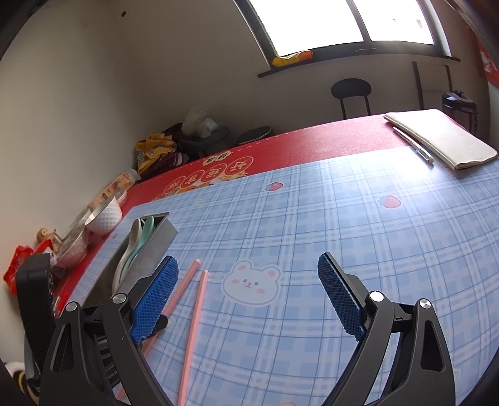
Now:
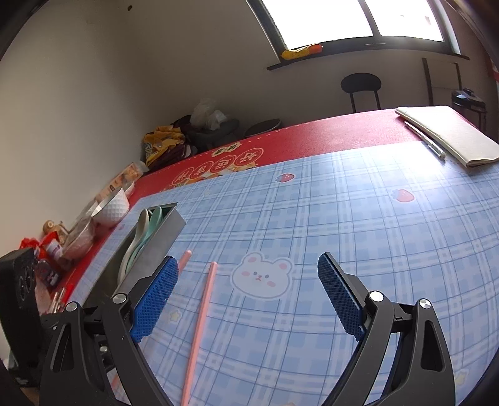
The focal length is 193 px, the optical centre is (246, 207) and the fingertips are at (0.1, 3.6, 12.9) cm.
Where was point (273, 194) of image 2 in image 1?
[262, 203]
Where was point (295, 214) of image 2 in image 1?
[283, 222]
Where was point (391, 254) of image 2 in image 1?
[377, 259]
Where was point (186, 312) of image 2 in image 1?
[179, 319]
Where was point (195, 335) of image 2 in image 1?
[189, 340]
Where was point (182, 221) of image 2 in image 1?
[174, 231]
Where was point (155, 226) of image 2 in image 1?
[148, 236]
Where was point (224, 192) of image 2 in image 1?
[214, 202]
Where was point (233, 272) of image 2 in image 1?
[223, 279]
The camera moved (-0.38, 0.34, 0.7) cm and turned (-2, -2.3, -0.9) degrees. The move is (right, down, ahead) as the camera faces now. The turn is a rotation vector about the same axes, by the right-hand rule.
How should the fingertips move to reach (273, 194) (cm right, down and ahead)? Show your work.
In image 1: (262, 203)
Lens distortion: small
Corrected for the turn = (262, 203) rotated by (2, 2.3, 0.9) degrees = (270, 197)
Disparity in x = 270 − 273 = -3 px, too small to triangulate
Depth by eye ≈ 28.3 cm
Right of the camera = (x − centre x) × depth / focal length = (273 − 246) × 28.3 / 193 = 4.0 cm
Down from the camera = (y − centre y) × depth / focal length = (194 − 207) × 28.3 / 193 = -1.9 cm
From the fingertips = (right, down, depth) − fingertips = (4.0, -1.9, 28.3) − (0.1, 3.6, 12.9) = (3.9, -5.5, 15.4) cm
Between the fingers? no
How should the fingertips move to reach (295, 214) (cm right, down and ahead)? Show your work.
In image 1: (283, 222)
Lens distortion: small
Corrected for the turn = (283, 222) rotated by (2, 2.3, 0.9) degrees = (291, 216)
Disparity in x = 291 − 295 = -4 px, too small to triangulate
Depth by eye ≈ 23.1 cm
Right of the camera = (x − centre x) × depth / focal length = (295 − 246) × 23.1 / 193 = 5.9 cm
Down from the camera = (y − centre y) × depth / focal length = (214 − 207) × 23.1 / 193 = 0.8 cm
From the fingertips = (right, down, depth) − fingertips = (5.9, 0.8, 23.1) − (0.1, 3.6, 12.9) = (5.8, -2.8, 10.2) cm
Between the fingers? no
